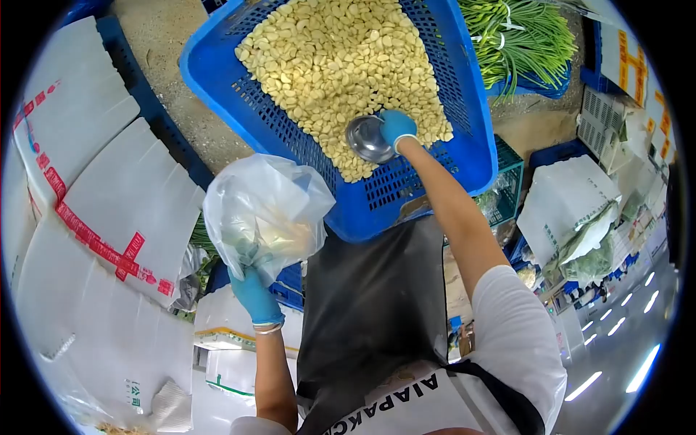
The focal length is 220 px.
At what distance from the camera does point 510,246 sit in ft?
5.164

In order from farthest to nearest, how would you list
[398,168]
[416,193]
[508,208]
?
[508,208]
[398,168]
[416,193]

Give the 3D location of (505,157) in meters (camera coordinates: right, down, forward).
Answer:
(0.695, -0.250, 0.748)

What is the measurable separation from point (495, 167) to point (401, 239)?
0.281 metres

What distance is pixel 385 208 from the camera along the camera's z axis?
589 mm

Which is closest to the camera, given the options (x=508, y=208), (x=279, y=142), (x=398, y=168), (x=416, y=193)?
(x=279, y=142)

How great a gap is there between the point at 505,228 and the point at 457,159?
4.239 ft

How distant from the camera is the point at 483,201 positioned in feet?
2.780

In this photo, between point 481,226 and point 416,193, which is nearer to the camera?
point 481,226

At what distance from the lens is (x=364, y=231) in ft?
1.834

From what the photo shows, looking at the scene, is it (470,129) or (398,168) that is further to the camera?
(398,168)

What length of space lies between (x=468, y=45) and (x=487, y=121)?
0.504ft

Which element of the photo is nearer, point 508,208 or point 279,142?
point 279,142

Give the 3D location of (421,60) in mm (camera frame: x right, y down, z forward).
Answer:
(183, -364, 408)

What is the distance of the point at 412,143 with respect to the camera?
43.8 centimetres

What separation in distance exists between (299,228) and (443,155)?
0.437 metres

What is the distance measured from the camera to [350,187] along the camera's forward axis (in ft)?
2.220

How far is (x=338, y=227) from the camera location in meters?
0.537

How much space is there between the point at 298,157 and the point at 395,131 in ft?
0.754

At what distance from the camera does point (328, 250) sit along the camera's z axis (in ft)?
1.844

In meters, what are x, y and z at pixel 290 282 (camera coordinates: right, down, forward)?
(-0.307, 0.392, 1.239)

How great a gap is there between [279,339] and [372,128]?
23.00 inches

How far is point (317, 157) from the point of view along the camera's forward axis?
0.572 meters
